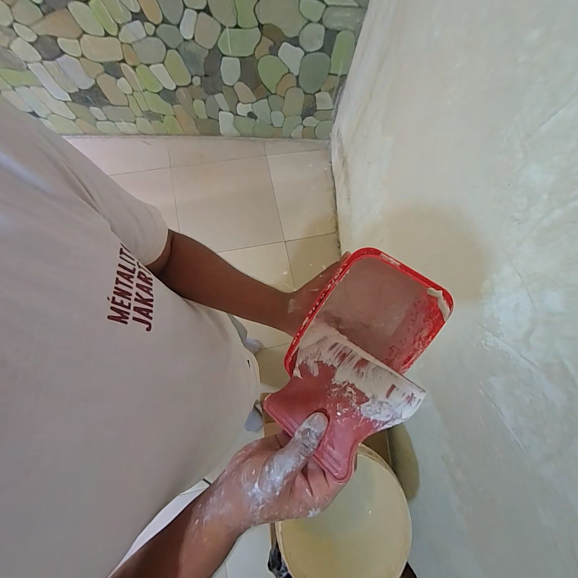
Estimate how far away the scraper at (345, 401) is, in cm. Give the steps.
Endpoints: (302, 335), (415, 412)
True size ≈ 13.0 cm
Size in the image = √((415 - 302)² + (412 - 335)²) = 137 px
Focal length ≈ 260 px
Distance from the camera = focal length × true size / size in the image = 260 × 13.0 / 137 = 24.7 cm
